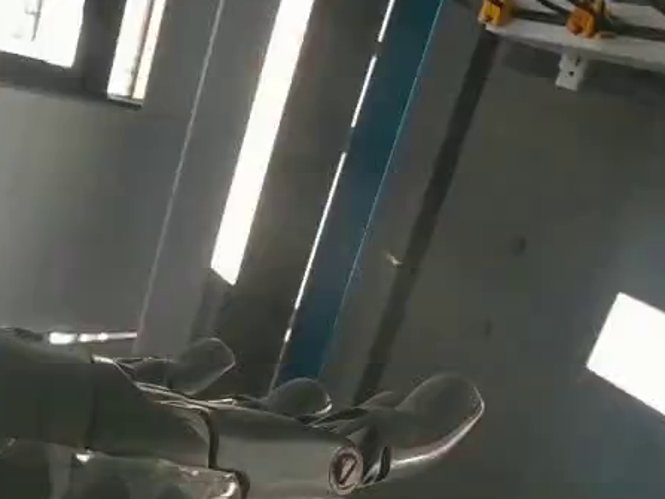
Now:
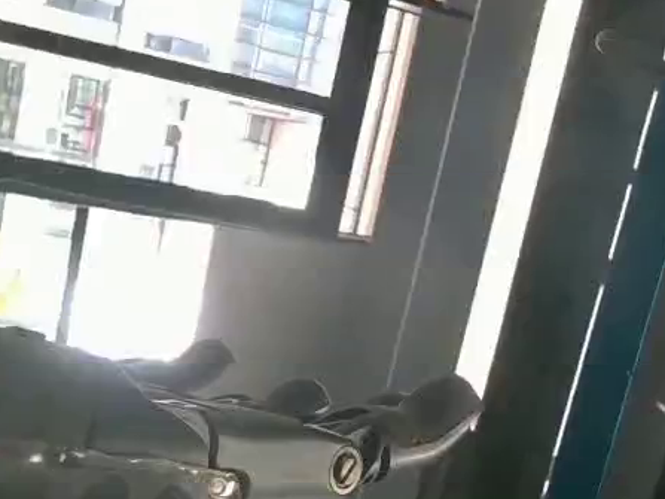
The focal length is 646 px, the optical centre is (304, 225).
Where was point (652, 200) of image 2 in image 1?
[388, 79]
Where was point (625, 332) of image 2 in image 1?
[361, 193]
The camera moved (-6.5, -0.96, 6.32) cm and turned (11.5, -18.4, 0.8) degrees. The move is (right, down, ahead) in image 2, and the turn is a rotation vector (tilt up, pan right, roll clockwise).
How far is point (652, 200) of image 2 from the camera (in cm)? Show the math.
Match in image 1: (388, 79)
Lens distortion: small
With the camera's turn undone = (388, 79) rotated by (-11.5, 18.4, -0.8) degrees = (610, 202)
Shift in x = 610 − 652 = -42 px
Pixels from centre = 610 − 304 = 306 px
Depth = (focal length × move right − pixels from centre × move ahead) / shift = (646 × (-6.5) − 306 × 6.32) / (-42) = (-4199 − 1933.92) / (-42) = -6132.92 / (-42) = 146.0 cm
